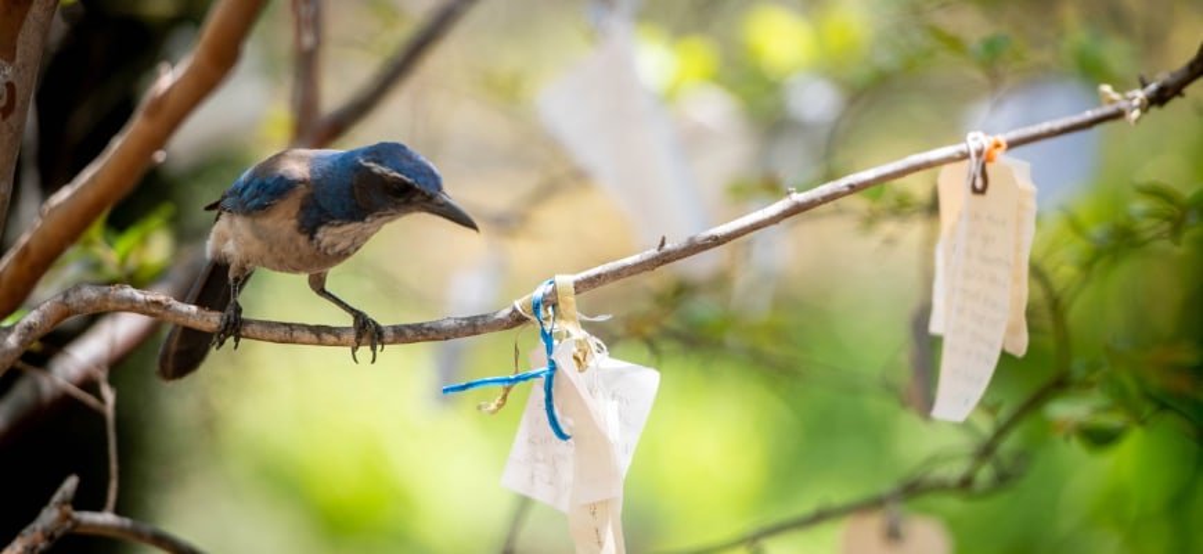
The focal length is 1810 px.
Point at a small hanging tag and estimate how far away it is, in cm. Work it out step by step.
Pixel: (979, 277)
Opposite edges: (962, 418), (1001, 158)
Size in the image = sqrt((1001 - 962)^2 + (418 - 158)^2) = 263 px
Actual size ≈ 12.6 cm
Distance = focal length * actual size / size in the image = 1810 * 12.6 / 263 = 86.7 cm
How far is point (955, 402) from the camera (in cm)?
85.4
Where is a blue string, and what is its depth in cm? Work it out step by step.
Pixel: (530, 374)
Opposite edges: (550, 280), (551, 431)
Size in the image = sqrt((551 - 550)^2 + (431 - 280)^2) = 151 px
Actual size ≈ 6.7 cm
Distance = focal length * actual size / size in the image = 1810 * 6.7 / 151 = 80.3 cm
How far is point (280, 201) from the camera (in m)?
0.952
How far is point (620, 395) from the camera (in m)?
0.814
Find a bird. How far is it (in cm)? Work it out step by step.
Pixel: (302, 233)
Opposite edges: (158, 358), (421, 155)
Size in the image = sqrt((421 - 158)^2 + (358 - 155)^2) = 332 px
Actual size ≈ 17.4 cm
Distance = focal length * actual size / size in the image = 1810 * 17.4 / 332 = 94.9 cm
